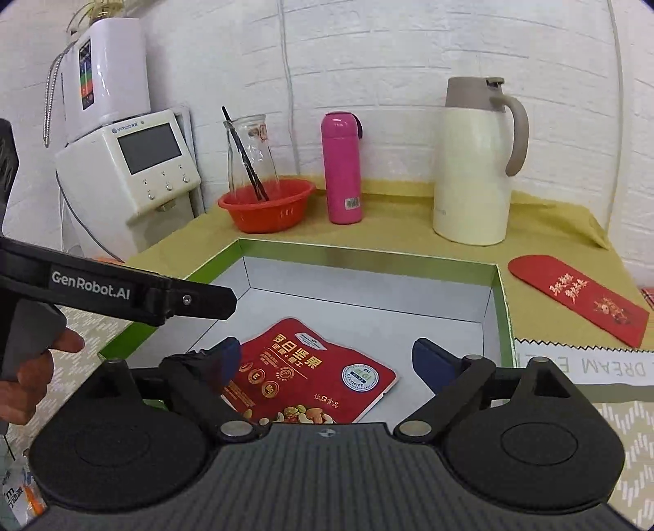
more distant of the spot at column 269, row 348 / the spot at column 155, row 447 = spot at column 269, row 348
range to the spot at column 402, row 103 (centimeters) = 48.4
proximity winner the spot at column 519, row 260 vs the spot at column 303, row 37 = spot at column 519, row 260
range the spot at column 155, row 447 to the spot at column 172, row 396 (centimeters) = 3.0
